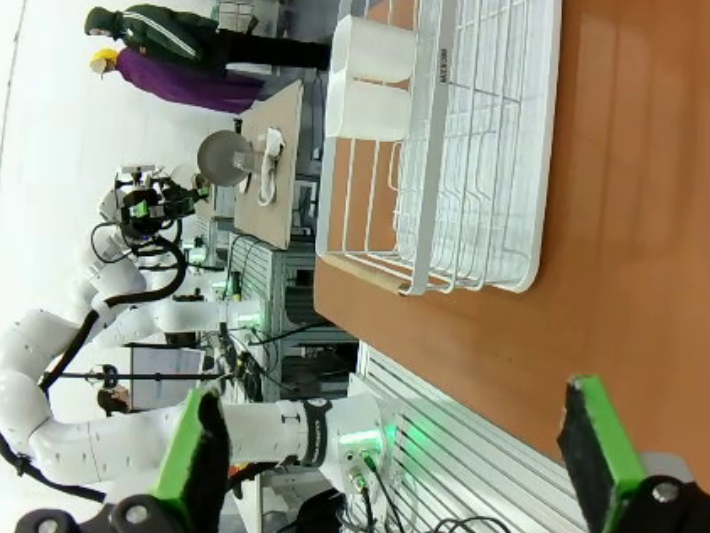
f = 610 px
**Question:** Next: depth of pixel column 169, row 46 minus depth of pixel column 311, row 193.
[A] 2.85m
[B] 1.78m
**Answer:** B

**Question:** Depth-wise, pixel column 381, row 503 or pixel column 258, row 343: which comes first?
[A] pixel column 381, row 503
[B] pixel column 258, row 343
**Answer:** A

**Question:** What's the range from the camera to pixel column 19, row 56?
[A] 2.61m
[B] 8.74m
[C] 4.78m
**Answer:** C

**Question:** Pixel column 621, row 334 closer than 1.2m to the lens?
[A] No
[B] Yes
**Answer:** B

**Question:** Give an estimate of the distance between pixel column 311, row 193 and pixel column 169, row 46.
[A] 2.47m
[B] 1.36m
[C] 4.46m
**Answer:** A

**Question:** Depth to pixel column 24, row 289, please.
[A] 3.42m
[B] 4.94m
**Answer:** B

